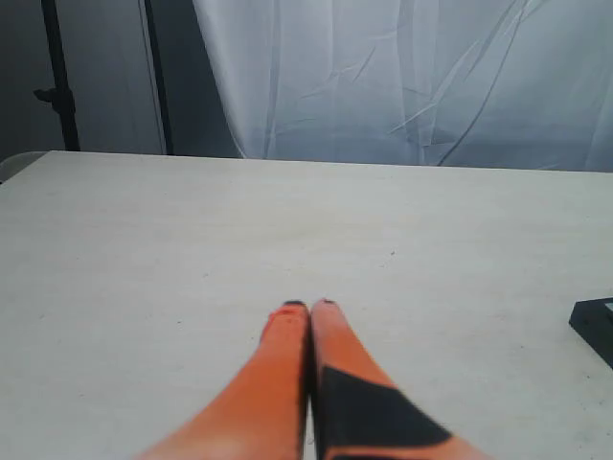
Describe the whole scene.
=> A pale, mostly bare tabletop fills most of the view, with part of a dark object at its right edge. Behind it hang greyish sheets with creases, and a dark pole stands at the upper left. Blurry orange and black gripper fingers reach in from the bottom.
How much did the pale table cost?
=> The photo doesn't show what the table cost, so I can't tell.
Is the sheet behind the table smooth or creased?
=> Creased
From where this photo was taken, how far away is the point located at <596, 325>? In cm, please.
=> about 37.7 centimetres
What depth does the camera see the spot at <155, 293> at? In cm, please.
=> about 43.3 centimetres
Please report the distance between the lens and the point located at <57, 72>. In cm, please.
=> about 72.6 centimetres
